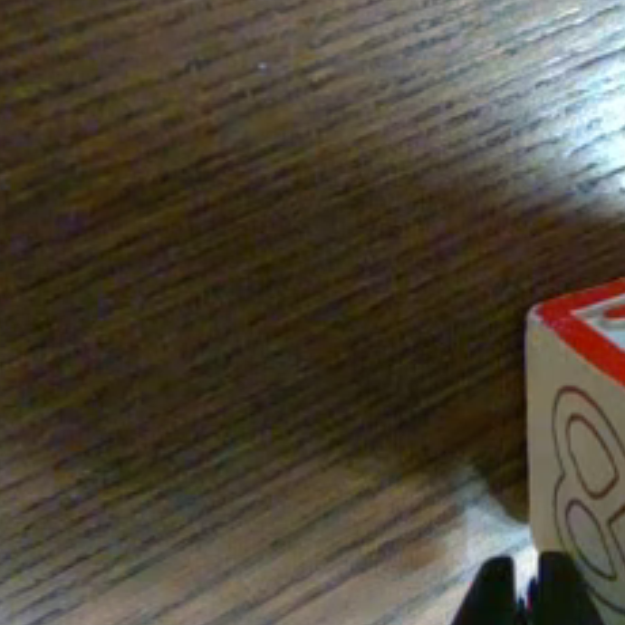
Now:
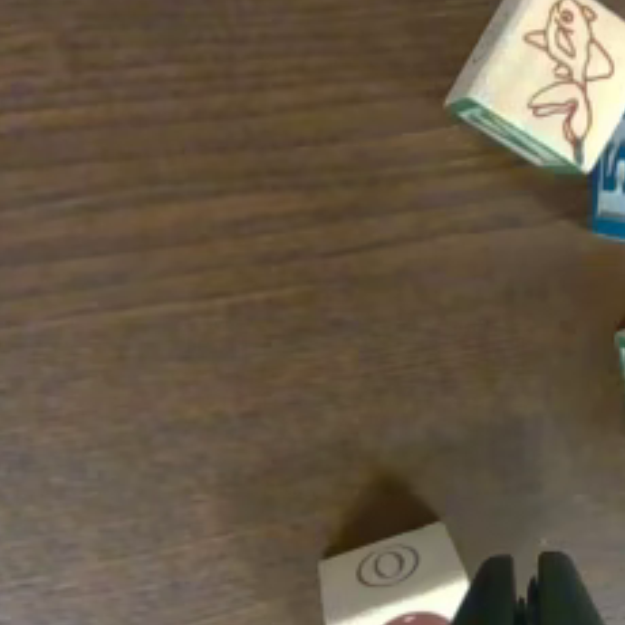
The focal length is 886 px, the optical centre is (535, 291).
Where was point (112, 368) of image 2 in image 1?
out of view
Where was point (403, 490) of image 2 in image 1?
out of view
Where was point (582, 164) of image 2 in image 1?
out of view
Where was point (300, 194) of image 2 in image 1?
out of view
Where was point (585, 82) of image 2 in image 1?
out of view
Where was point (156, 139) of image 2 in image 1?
out of view
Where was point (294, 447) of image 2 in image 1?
out of view
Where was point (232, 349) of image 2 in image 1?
out of view
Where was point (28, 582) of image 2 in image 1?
out of view
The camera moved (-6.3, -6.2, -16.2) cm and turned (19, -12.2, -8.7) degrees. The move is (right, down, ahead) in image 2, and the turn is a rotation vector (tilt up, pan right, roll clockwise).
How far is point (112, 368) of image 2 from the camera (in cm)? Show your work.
In image 1: out of view, so can't triangulate
Depth by eye ≈ 19.1 cm
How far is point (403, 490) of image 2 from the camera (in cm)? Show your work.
In image 1: out of view, so can't triangulate
Depth by eye ≈ 21.2 cm
